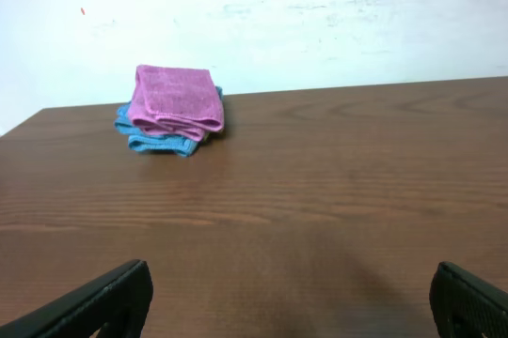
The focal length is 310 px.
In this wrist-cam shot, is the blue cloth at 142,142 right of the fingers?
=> Nope.
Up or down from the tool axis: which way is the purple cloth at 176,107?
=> Down.
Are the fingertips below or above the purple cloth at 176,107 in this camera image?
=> Below.
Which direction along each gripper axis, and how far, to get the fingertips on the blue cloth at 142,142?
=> Left 21 centimeters, then down 8 centimeters, then forward 34 centimeters.
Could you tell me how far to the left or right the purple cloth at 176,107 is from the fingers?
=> Left 15 centimeters.
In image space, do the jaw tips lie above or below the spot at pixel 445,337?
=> Above.
